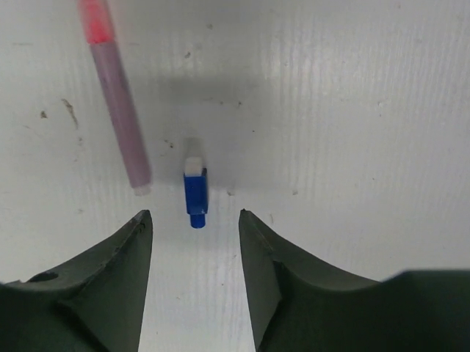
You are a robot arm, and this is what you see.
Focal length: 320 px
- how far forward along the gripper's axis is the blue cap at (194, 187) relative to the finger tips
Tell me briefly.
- Looks like 23 mm.
